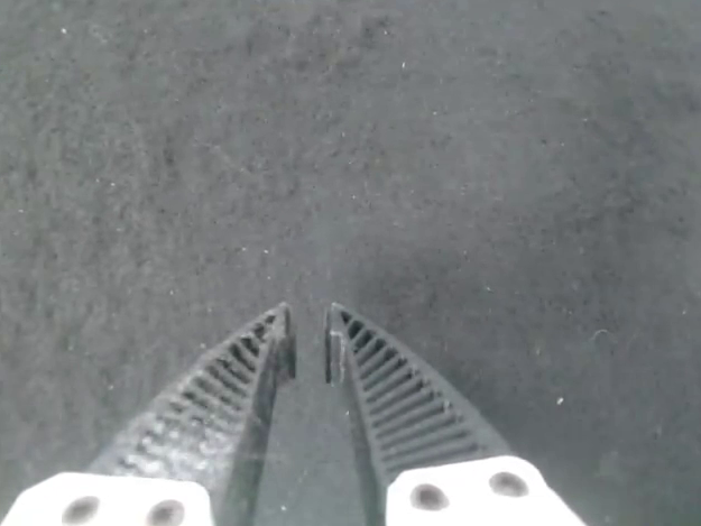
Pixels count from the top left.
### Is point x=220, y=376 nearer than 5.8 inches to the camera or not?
yes

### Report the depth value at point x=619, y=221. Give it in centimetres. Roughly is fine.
16

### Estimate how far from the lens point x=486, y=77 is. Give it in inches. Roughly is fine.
7

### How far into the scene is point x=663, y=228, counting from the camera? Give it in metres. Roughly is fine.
0.16

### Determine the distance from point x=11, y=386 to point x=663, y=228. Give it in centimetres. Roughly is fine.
21

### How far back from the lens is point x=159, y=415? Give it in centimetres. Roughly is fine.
9

